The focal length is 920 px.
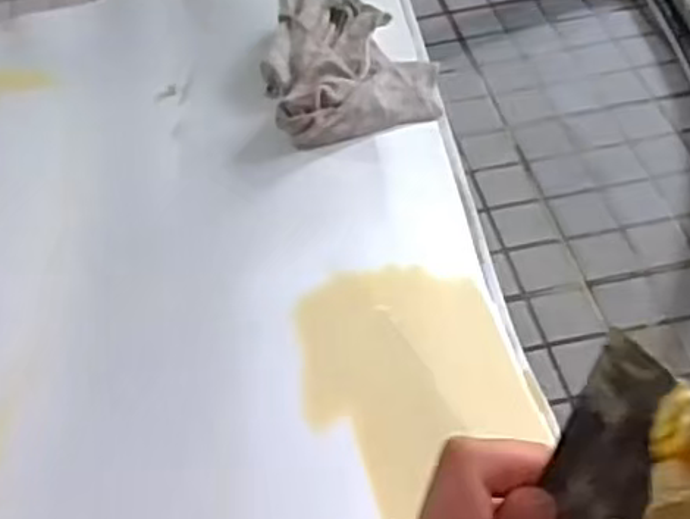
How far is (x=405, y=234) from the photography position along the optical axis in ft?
3.489

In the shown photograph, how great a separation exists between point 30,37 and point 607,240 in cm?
92.7

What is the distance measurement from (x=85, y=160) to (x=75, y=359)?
0.319m

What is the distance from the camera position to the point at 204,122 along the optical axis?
3.919 feet

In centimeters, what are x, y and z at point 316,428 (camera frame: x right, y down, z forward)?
(-2.7, 15.6, 86.5)

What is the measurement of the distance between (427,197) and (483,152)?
0.350 meters

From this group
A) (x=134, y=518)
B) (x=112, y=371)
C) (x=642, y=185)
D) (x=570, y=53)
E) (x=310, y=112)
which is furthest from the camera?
(x=570, y=53)

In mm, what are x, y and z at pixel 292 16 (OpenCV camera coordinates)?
(-74, -342, 1285)

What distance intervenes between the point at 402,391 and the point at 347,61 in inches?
20.72

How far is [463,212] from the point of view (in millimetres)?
1107

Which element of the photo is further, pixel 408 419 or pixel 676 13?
pixel 676 13

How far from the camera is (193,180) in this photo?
1126 millimetres

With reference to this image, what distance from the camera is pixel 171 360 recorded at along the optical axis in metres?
0.981

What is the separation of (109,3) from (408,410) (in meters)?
0.887

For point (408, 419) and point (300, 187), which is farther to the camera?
point (300, 187)

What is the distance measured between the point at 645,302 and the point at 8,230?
0.818 meters

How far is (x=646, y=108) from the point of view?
1464 mm

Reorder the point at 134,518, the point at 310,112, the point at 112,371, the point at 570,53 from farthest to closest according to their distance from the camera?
the point at 570,53
the point at 310,112
the point at 112,371
the point at 134,518

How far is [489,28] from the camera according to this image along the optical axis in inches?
65.28

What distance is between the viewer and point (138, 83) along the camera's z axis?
128.3 cm

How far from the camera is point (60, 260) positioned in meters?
1.078

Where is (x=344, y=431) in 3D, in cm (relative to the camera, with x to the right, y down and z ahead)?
(-0.1, 15.8, 86.2)

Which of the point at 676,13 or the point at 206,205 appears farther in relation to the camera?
the point at 676,13
